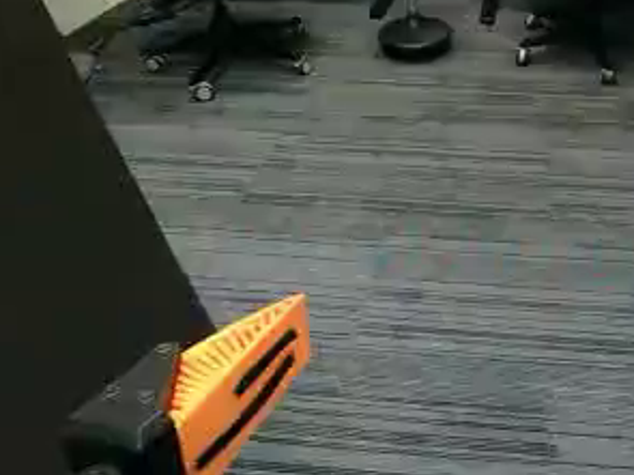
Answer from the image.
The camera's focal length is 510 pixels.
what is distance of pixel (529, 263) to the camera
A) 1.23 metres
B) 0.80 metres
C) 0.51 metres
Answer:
A
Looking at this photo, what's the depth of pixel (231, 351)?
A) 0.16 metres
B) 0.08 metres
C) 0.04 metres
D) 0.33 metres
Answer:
A
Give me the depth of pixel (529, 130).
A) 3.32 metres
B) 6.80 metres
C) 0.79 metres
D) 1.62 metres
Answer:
D
